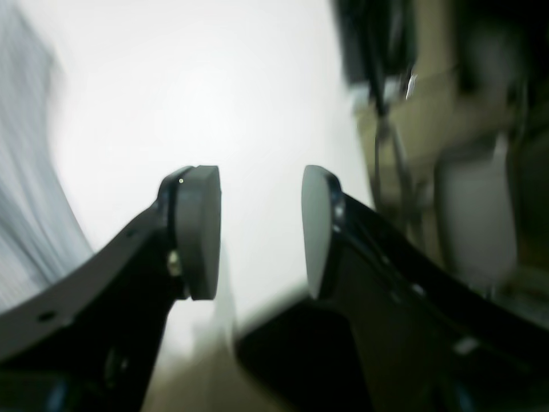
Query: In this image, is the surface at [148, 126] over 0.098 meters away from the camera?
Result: yes
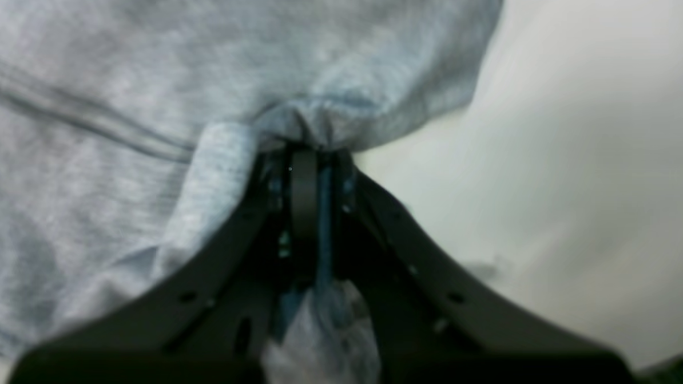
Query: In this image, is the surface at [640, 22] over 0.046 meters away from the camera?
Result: yes
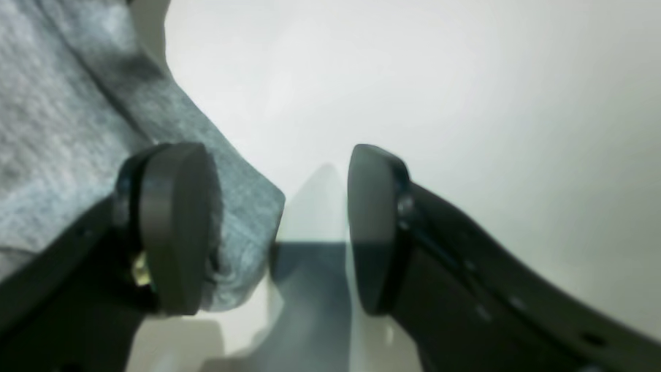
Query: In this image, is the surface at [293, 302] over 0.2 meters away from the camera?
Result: no
